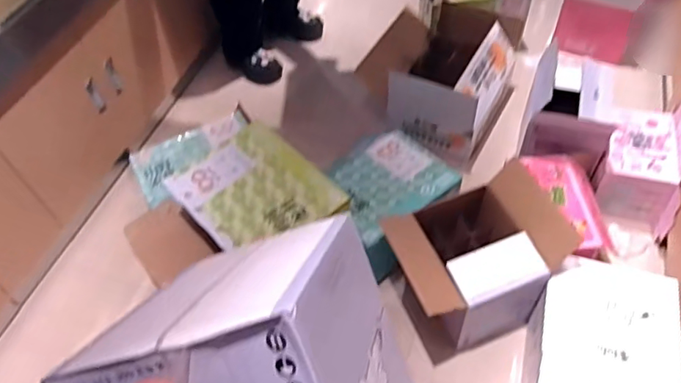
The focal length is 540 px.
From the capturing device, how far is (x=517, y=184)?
1.367m

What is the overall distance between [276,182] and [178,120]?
1.003m

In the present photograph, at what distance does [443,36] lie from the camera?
2041 millimetres

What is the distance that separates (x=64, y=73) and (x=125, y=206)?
0.481 meters

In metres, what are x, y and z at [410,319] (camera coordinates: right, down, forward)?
(0.194, 0.354, 1.486)

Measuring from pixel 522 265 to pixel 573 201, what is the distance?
1.051 feet

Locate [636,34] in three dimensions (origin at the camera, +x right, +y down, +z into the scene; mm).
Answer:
(1166, -618, 2110)

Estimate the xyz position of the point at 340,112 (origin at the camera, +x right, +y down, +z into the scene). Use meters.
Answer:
(-0.001, -0.300, 2.047)

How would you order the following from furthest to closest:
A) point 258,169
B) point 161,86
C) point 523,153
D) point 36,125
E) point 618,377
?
point 161,86 > point 523,153 > point 36,125 > point 258,169 > point 618,377

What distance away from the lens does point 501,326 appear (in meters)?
1.420

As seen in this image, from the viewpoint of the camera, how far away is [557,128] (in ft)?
5.229

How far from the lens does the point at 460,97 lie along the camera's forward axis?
5.569ft

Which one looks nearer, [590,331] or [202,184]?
[590,331]

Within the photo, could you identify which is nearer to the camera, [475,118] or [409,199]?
[409,199]

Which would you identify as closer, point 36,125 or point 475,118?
point 36,125

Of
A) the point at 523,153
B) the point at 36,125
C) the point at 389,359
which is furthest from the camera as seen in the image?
the point at 523,153

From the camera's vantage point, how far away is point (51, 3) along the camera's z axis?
1481mm

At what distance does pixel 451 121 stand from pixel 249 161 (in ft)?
2.338

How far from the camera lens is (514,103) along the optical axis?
6.673 feet

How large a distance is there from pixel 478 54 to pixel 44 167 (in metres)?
1.422

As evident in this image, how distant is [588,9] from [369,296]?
1987mm

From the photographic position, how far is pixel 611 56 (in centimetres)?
217.0

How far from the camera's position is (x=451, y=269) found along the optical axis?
1287mm
